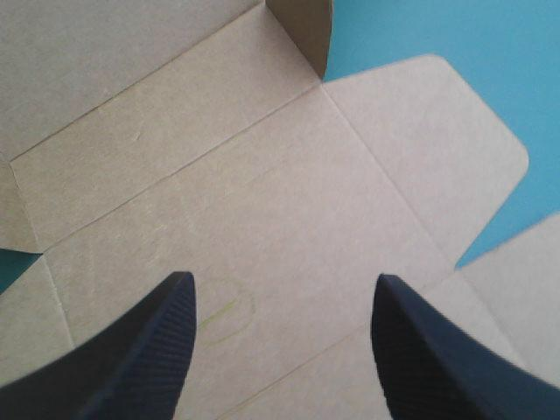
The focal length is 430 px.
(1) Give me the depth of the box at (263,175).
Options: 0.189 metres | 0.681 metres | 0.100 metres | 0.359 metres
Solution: 0.359 metres
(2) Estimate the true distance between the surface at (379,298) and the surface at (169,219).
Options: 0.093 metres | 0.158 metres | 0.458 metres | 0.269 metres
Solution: 0.269 metres
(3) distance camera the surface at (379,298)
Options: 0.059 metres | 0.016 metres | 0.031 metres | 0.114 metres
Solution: 0.114 metres
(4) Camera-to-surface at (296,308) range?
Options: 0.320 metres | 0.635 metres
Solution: 0.320 metres
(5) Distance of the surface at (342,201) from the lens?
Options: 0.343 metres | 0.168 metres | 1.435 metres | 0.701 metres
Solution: 0.343 metres
